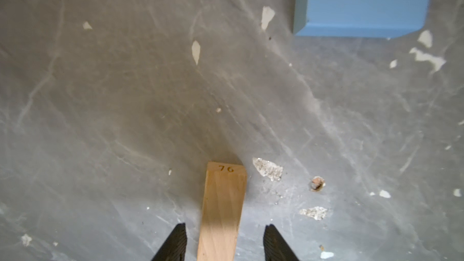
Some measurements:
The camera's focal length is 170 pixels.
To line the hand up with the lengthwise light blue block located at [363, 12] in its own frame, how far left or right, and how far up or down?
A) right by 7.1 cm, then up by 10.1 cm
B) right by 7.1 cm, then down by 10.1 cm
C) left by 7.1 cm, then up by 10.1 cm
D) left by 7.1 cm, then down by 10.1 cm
A
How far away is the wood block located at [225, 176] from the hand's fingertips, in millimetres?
30 mm
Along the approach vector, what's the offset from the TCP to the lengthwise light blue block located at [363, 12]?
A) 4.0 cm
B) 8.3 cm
A
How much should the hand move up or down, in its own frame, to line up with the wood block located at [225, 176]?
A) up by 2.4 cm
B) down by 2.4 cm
A
